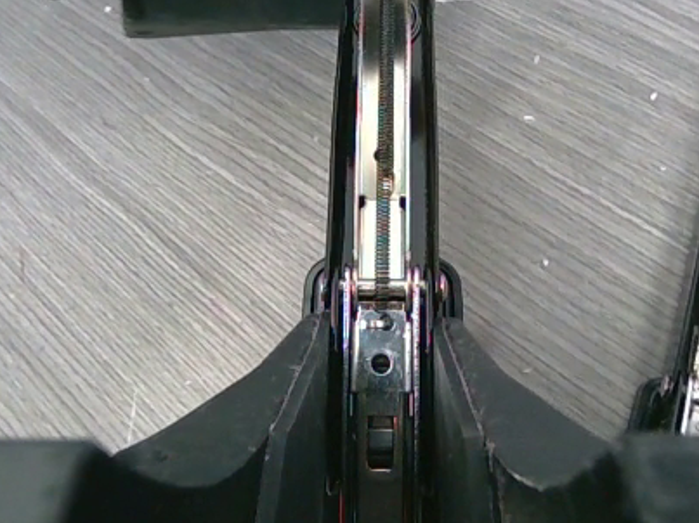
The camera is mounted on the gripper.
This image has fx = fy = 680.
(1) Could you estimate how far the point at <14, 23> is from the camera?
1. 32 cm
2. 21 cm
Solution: 1
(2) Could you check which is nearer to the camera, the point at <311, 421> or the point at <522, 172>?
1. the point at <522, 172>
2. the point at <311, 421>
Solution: 2
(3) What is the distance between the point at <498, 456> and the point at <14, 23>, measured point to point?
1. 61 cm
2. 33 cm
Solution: 2
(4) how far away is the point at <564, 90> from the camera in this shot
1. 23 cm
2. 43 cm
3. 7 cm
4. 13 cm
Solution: 1
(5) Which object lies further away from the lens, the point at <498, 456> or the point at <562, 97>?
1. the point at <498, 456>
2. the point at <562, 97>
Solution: 2
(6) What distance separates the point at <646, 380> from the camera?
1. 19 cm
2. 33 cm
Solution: 1
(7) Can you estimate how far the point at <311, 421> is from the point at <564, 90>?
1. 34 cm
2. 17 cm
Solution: 2
